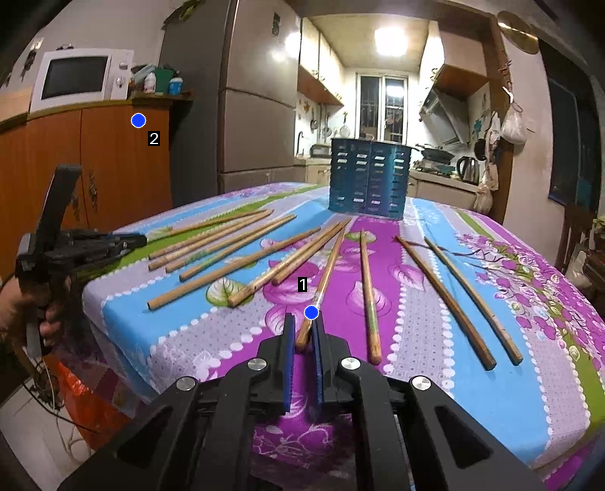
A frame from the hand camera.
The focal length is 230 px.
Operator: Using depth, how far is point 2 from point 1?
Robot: 93.9 centimeters
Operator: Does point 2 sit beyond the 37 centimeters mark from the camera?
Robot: yes
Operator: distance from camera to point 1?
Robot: 15.0 centimeters
